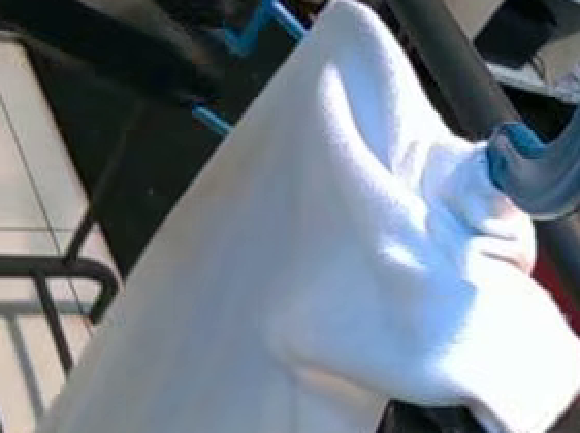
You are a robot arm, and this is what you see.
Taking the spot at pixel column 337, row 60 as the reference, the spot at pixel column 467, row 97 is farther away by 16.6 cm.
The spot at pixel column 9, row 13 is at a depth of 24.1 cm.
Between the spot at pixel column 440, row 62 and the spot at pixel column 420, row 359, the nearer to the camera turns out to be the spot at pixel column 420, row 359.
In camera coordinates, the spot at pixel column 510, row 357 has a depth of 8.2 cm.
The distance from the camera to the spot at pixel column 389, row 273 comes out to 9.6 cm.
distance from the spot at pixel column 420, row 359 to the spot at pixel column 337, row 60 is roughly 7.1 cm
